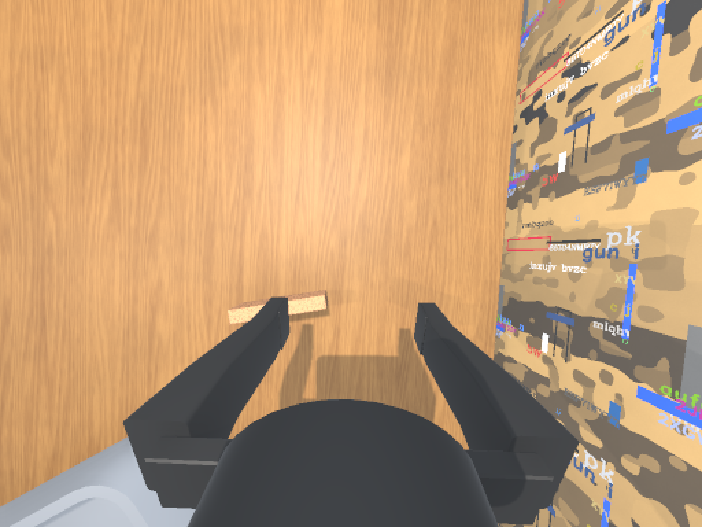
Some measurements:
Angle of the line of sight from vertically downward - 4 deg
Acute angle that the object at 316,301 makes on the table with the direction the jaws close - 10 deg
